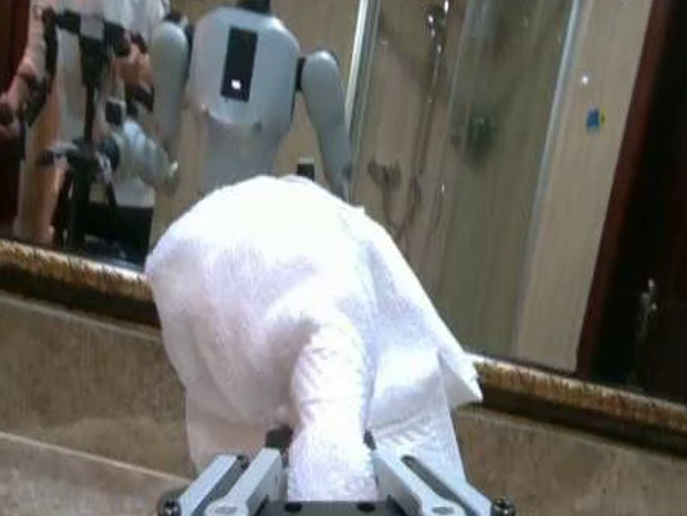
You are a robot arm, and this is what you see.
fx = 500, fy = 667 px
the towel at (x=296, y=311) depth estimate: 0.19 meters.
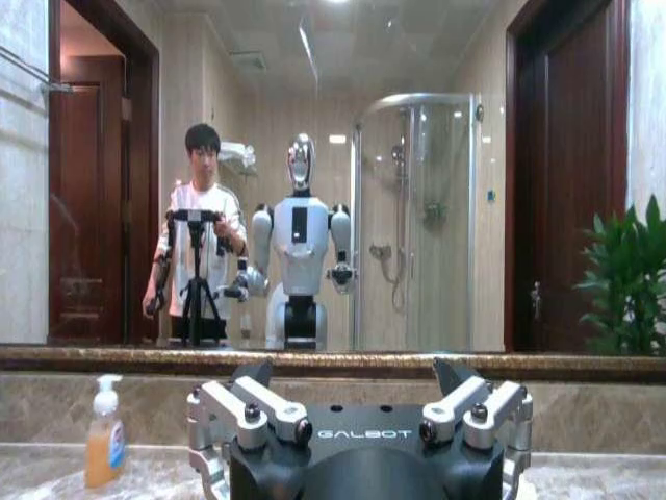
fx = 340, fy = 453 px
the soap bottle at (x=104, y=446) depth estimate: 0.67 meters.
